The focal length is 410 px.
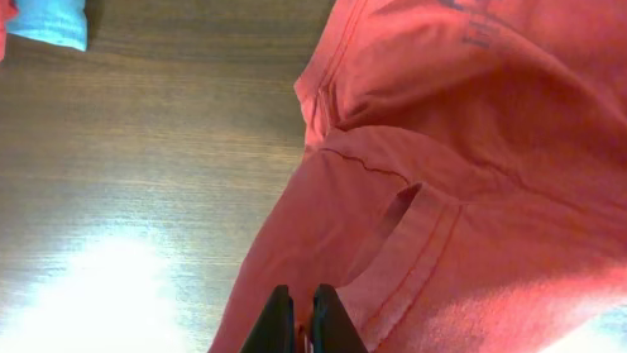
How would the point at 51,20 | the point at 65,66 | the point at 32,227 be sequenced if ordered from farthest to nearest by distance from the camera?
the point at 32,227, the point at 65,66, the point at 51,20

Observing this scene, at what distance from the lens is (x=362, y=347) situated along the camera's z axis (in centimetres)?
6.6

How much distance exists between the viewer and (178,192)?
0.364 m

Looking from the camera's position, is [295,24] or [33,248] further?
[33,248]

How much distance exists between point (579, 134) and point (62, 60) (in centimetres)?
42.6

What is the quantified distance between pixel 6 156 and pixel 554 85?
1.538 feet

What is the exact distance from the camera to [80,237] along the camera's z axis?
0.379 metres

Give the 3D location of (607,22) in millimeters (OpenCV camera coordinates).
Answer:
(221, -116, 304)

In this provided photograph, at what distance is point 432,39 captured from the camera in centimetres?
31.6

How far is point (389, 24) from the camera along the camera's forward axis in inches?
12.49

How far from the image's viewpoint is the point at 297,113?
13.41 inches

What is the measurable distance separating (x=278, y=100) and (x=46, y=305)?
0.306 meters

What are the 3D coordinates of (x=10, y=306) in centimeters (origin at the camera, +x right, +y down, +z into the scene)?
(-29.9, 12.8, 40.3)

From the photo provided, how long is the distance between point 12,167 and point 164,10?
0.202 metres

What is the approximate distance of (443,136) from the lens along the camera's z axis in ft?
1.071

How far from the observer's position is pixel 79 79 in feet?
1.125

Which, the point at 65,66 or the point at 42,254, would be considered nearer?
the point at 65,66

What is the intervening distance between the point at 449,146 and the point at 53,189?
0.348 m

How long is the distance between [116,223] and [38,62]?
153 mm

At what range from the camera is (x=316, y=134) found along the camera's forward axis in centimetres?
33.6

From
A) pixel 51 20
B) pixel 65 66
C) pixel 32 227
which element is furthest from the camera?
pixel 32 227

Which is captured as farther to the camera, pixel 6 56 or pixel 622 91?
pixel 6 56

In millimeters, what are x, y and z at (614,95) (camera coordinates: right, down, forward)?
(232, -62, 313)
